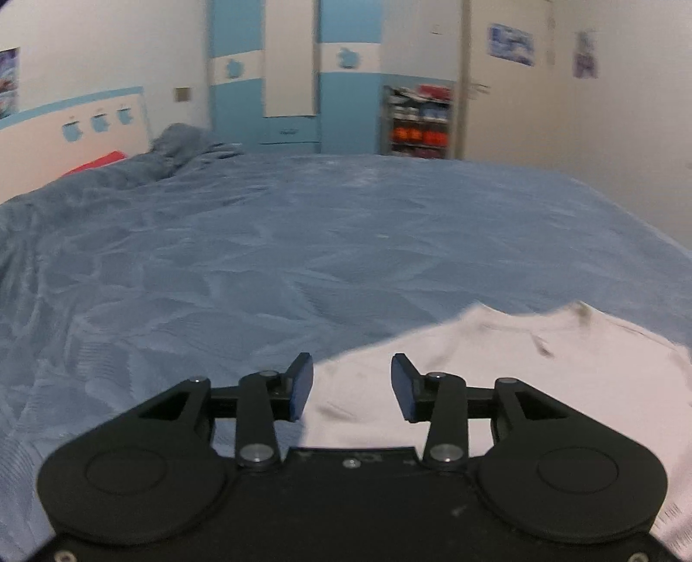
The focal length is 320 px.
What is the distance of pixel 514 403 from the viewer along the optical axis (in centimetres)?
8.3

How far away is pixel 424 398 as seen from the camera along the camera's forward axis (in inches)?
4.08

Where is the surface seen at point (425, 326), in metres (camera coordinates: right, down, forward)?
(0.084, 0.048, 0.371)

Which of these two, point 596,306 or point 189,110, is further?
point 189,110

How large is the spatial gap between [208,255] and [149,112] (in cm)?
142.9

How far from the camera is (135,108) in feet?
3.823

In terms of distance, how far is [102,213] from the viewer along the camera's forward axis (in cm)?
68.0

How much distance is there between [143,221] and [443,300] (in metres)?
0.685

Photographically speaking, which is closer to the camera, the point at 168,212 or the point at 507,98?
the point at 168,212

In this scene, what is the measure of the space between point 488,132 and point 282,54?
1.658 metres

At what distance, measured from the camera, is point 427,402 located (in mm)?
102

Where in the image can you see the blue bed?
(260, 268)

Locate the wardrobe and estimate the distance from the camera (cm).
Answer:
[294, 74], 175.3 cm

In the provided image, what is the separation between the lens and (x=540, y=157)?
226.7 centimetres

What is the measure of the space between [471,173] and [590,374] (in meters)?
0.844

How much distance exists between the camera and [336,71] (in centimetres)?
173.5

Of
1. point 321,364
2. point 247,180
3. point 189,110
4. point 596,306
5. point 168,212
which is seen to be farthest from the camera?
point 189,110

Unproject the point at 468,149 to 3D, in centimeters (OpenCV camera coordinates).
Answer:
(92.1, -108.3, 232.1)

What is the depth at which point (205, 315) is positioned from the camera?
0.387 metres

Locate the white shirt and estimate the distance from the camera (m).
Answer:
(498, 368), 0.305 m
